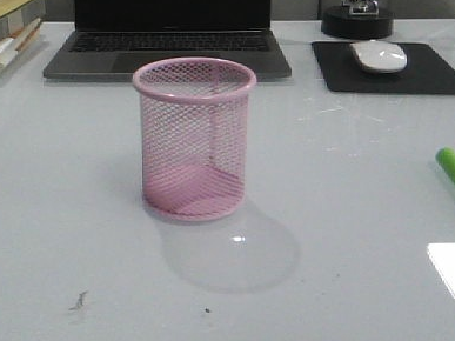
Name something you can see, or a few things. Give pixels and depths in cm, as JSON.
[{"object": "pink mesh pen holder", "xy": [195, 111], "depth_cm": 38.5}, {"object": "white computer mouse", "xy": [373, 57], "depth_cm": 70.5}]
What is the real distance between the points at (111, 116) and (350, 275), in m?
0.323
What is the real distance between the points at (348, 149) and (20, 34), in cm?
47.5
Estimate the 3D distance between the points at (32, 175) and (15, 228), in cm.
7.9
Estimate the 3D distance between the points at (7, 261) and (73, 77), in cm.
34.9
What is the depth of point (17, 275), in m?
0.372
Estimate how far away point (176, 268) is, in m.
0.377
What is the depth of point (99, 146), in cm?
54.6
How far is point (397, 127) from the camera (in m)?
0.580
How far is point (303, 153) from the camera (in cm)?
52.6
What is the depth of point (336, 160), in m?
0.513
